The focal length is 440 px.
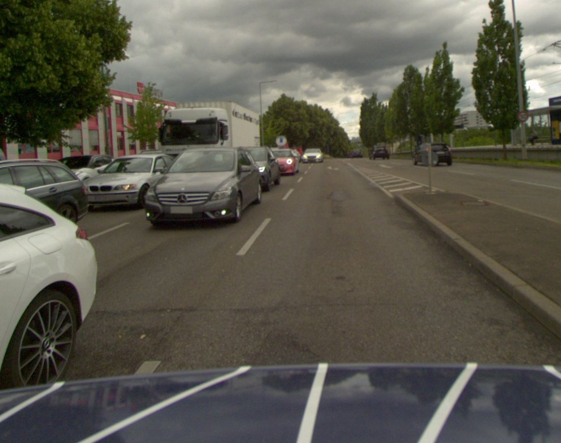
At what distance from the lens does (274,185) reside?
1795 cm

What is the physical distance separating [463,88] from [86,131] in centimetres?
3276

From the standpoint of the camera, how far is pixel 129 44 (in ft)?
59.0

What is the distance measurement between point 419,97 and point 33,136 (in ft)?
111

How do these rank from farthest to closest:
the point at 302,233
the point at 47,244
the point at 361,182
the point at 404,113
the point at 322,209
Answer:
the point at 404,113 > the point at 361,182 > the point at 322,209 > the point at 302,233 > the point at 47,244

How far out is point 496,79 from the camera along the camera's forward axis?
23.3m

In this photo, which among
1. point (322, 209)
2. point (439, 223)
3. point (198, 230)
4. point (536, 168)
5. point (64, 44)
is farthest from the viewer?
point (536, 168)

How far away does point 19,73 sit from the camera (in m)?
14.6

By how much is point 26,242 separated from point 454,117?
35756 millimetres

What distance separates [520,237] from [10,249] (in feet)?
20.7

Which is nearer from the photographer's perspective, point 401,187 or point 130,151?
point 401,187

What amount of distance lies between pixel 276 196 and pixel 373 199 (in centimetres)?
327

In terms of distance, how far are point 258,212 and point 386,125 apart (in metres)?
50.1

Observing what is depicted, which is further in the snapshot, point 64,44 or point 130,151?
point 130,151

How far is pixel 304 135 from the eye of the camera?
74.9 meters

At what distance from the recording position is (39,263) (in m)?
3.25

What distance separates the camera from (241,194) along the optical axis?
30.7ft

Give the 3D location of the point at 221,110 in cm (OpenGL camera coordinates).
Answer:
(-259, 508, -1996)

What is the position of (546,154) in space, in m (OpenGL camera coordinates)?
(19.12, 4.63, -29.34)

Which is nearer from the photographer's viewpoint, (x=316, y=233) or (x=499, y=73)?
(x=316, y=233)

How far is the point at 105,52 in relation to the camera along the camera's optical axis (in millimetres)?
17979

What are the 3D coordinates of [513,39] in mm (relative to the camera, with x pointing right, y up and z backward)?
(13826, 10593, -23314)

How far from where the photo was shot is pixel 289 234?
329 inches
